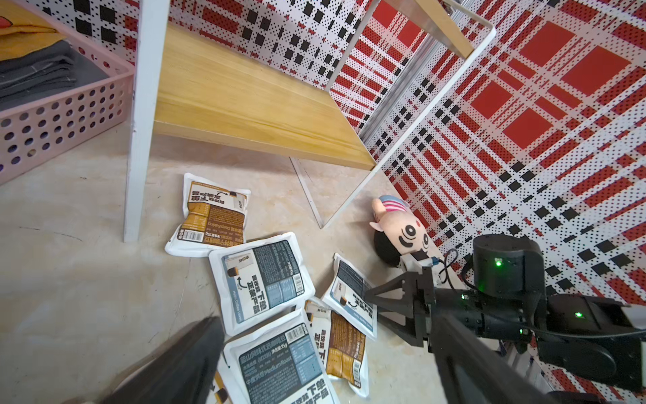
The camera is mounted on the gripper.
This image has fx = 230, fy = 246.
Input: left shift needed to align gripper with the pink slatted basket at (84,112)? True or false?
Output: True.
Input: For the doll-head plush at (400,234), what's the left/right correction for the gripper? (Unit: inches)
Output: Right by 5.6 in.
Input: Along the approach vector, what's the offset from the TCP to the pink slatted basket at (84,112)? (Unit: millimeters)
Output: Approx. 230 mm.
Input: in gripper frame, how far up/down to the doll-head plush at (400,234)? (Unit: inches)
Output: Down by 6.5 in.
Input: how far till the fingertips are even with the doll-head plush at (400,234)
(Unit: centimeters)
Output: Approx. 29.9 cm.
